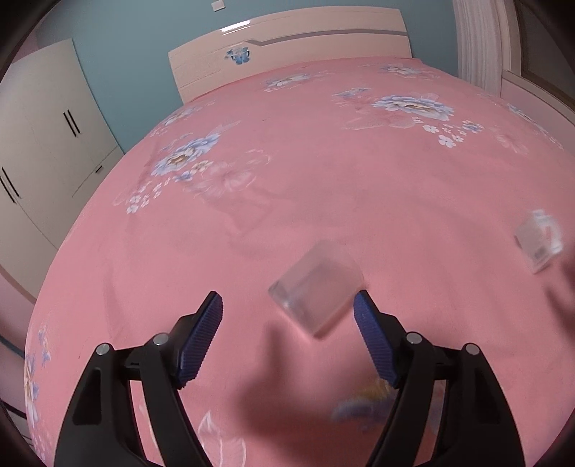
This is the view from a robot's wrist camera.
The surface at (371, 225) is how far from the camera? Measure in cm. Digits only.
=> 21.1
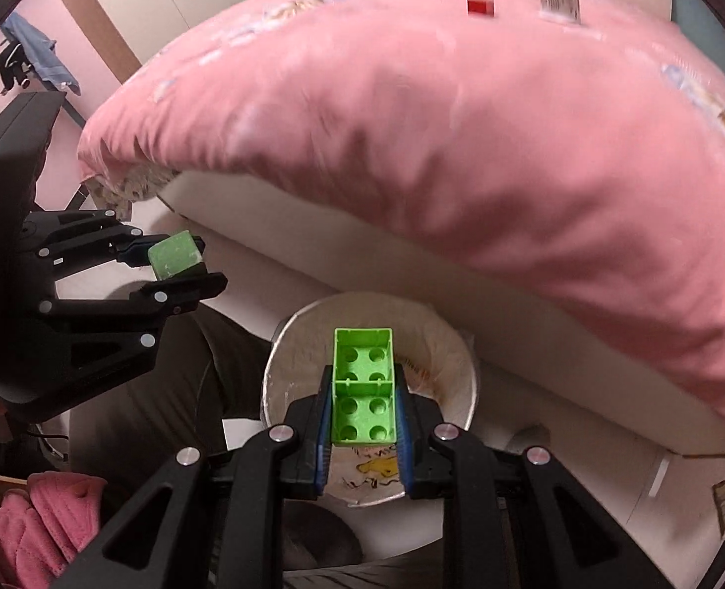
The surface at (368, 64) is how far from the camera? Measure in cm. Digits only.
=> 11.9
